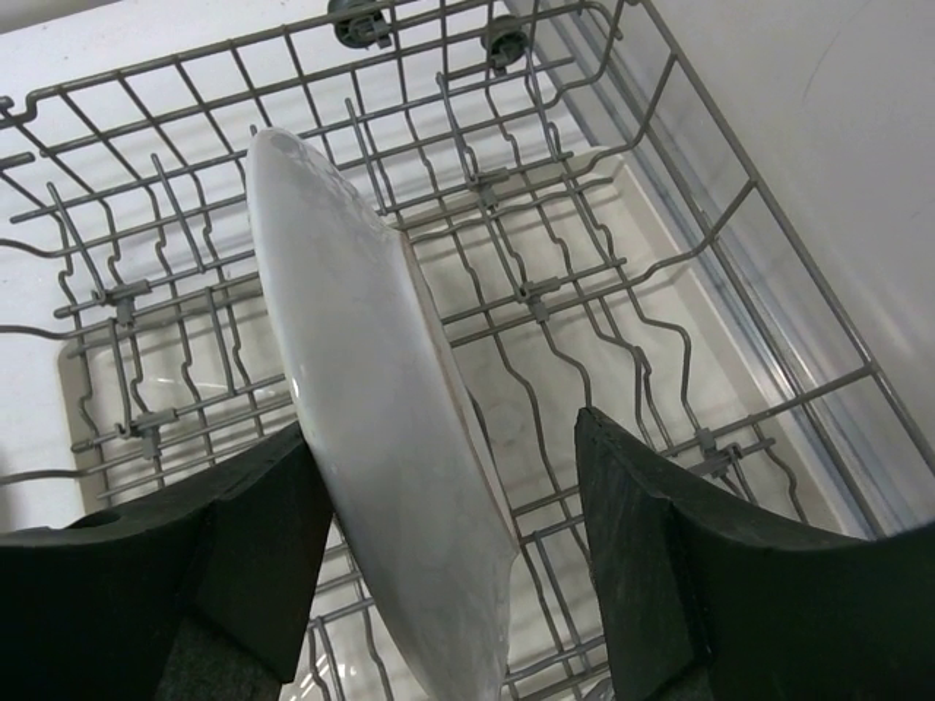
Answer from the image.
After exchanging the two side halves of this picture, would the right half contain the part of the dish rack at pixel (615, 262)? no
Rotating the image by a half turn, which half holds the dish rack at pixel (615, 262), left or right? left
